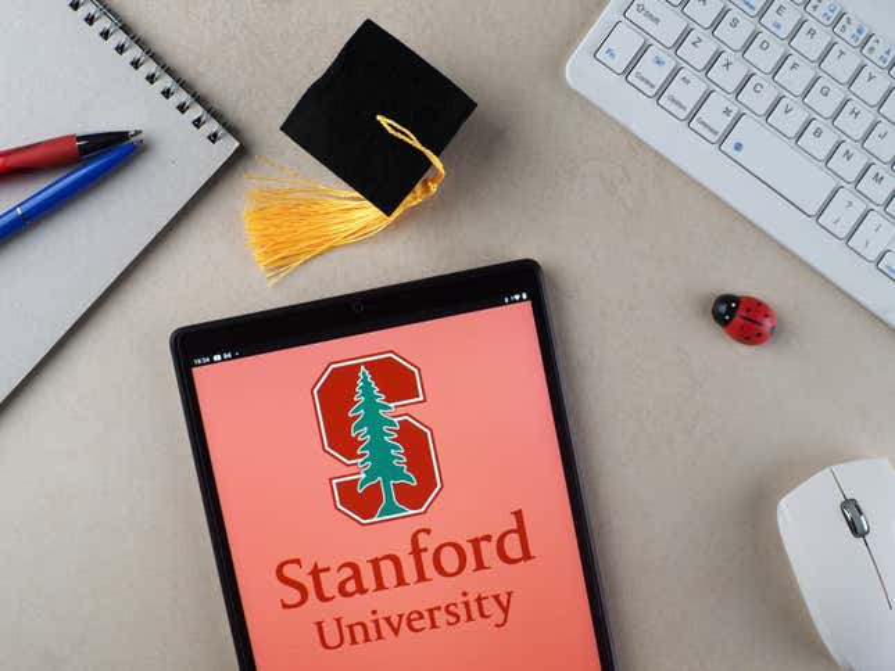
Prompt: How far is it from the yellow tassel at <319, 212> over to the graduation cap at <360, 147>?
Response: They're about 4 cm apart.

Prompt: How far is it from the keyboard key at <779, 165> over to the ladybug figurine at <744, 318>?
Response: They're about 6 cm apart.

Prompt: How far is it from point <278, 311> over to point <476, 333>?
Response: They're about 8 cm apart.

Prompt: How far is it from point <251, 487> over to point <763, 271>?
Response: They're about 23 cm apart.

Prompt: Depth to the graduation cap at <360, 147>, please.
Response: The graduation cap at <360, 147> sits about 55 cm away.

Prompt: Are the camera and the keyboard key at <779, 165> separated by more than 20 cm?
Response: Yes

